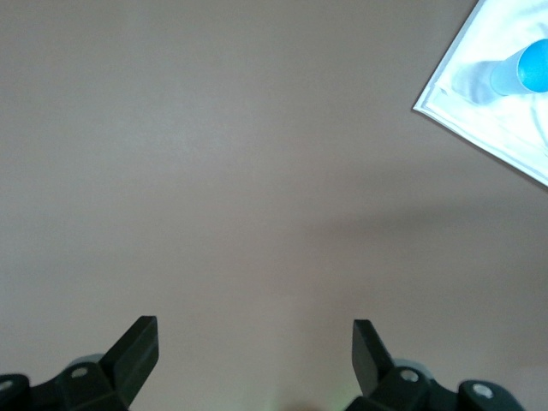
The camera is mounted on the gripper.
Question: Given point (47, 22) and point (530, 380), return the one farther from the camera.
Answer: Point (530, 380)

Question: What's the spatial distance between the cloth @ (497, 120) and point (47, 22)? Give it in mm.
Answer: 799 millimeters

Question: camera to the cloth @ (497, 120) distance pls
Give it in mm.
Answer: 580 millimeters

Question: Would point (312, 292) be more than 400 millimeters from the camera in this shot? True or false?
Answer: True

